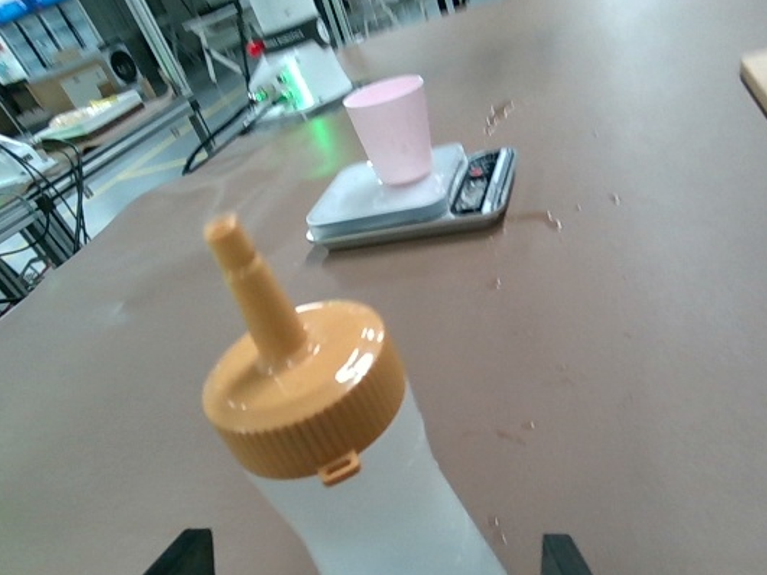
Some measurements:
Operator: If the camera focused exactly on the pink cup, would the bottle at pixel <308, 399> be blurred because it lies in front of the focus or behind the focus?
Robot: in front of the focus
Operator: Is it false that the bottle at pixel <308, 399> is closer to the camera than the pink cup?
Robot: no
